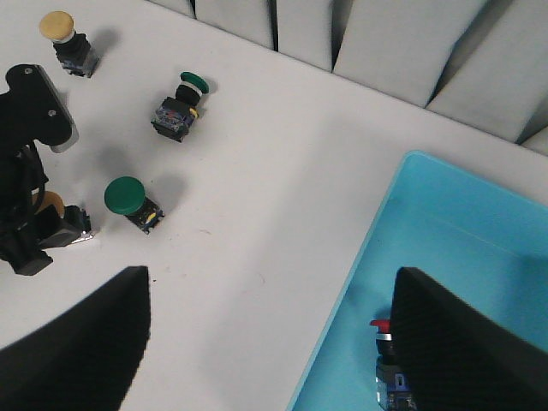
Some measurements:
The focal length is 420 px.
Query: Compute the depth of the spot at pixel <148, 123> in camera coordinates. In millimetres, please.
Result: 522
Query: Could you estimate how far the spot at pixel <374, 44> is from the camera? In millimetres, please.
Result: 452
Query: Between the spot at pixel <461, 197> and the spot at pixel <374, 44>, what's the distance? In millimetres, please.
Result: 183
